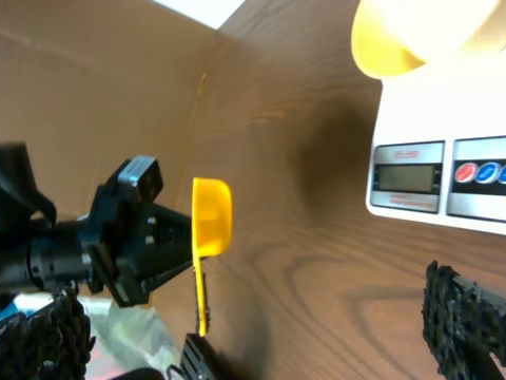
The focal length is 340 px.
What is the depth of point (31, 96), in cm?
81.2
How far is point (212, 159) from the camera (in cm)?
76.0
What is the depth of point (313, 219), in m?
0.40
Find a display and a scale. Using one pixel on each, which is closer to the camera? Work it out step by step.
Display: pixel (408, 177), depth ≈ 27.7 cm
Scale: pixel (475, 159), depth ≈ 23.1 cm
Comparison: 23.1 < 27.7
Answer: scale
